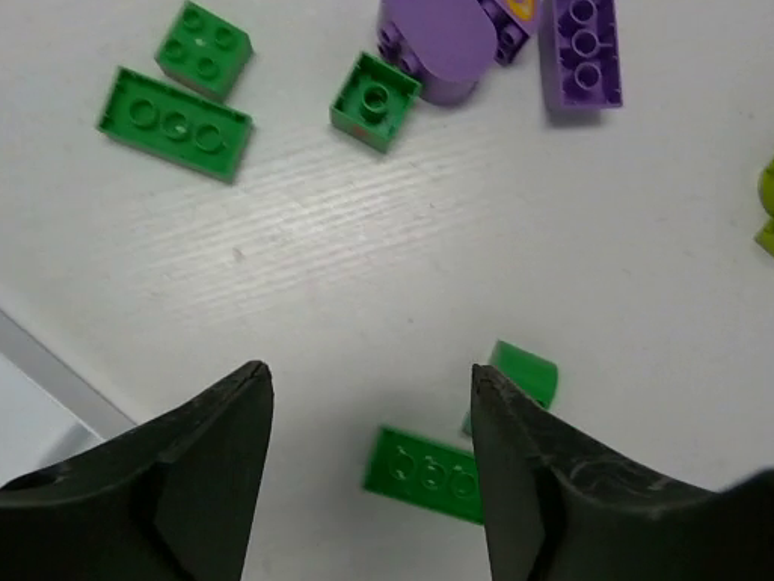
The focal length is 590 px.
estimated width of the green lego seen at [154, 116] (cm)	3.2
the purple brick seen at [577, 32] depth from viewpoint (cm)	28.7
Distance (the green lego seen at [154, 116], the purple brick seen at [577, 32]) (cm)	20.6
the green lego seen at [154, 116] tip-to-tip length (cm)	6.6
